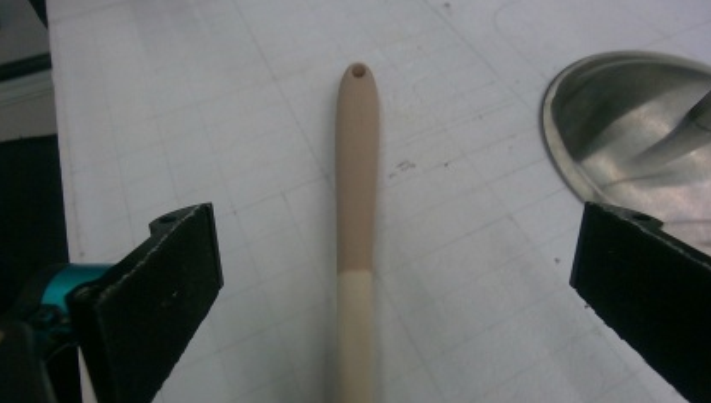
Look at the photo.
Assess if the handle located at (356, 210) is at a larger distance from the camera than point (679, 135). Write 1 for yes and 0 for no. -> 0
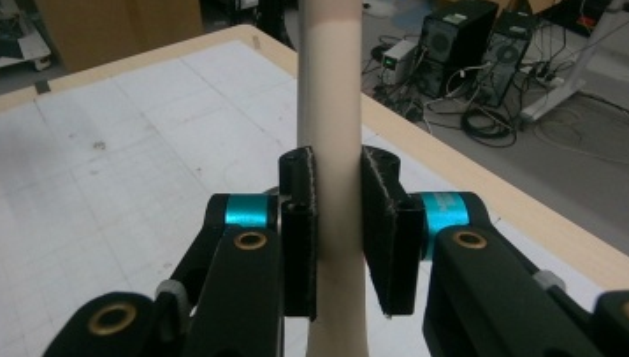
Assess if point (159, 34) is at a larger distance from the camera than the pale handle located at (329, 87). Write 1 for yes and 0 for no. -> 1
